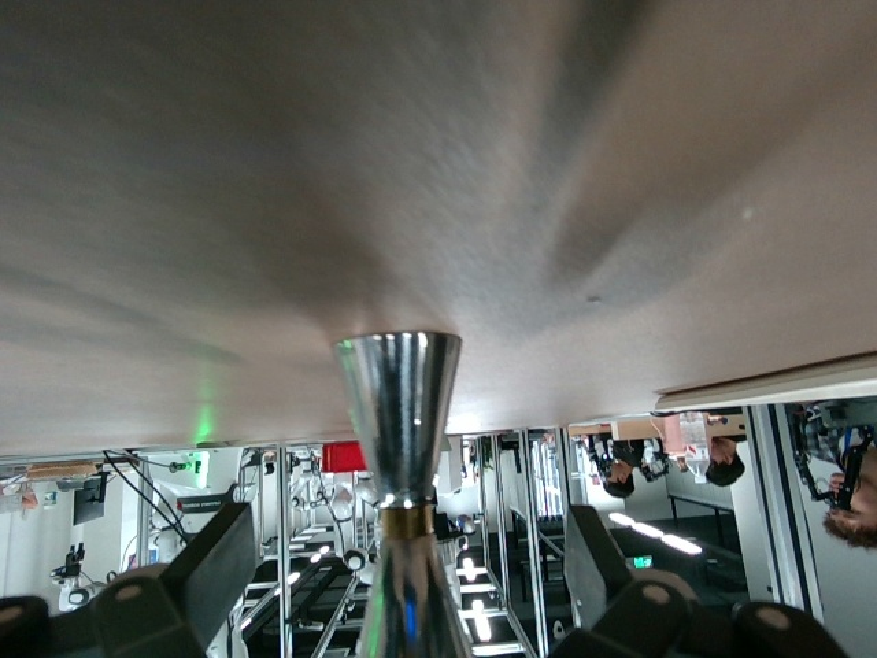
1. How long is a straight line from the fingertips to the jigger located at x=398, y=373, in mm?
Measured from the fingertips, the jigger located at x=398, y=373 is 53 millimetres away.
